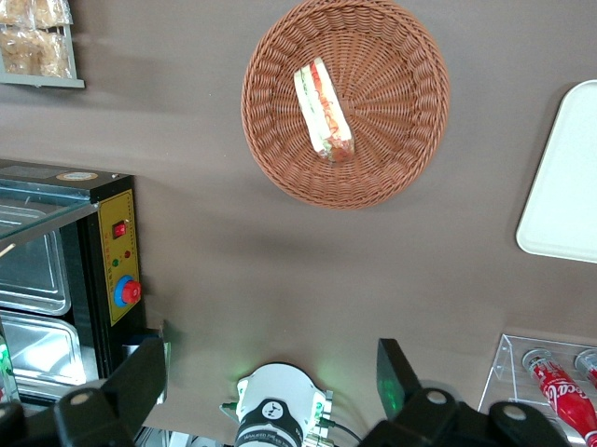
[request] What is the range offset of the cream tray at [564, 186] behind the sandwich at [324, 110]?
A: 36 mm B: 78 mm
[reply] B
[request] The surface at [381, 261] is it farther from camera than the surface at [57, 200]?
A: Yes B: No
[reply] A
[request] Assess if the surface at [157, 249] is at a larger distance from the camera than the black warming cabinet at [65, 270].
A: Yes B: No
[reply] A
